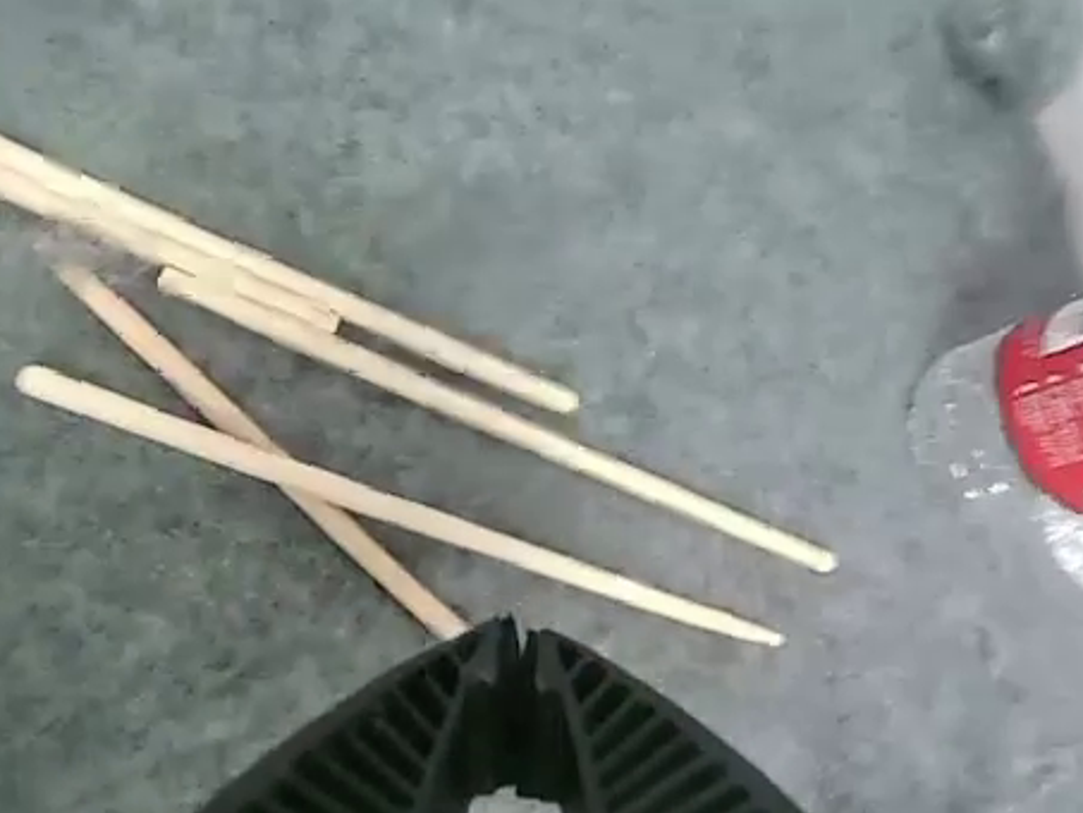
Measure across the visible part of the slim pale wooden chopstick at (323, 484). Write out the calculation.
Physical size: about 19.1 cm
Edges: (18, 375), (772, 645)
Size in pixels = sqrt((772 - 18)^2 + (645 - 375)^2) = 801 px
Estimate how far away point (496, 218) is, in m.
0.278
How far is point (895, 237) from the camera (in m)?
0.367
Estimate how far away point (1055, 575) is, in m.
0.370
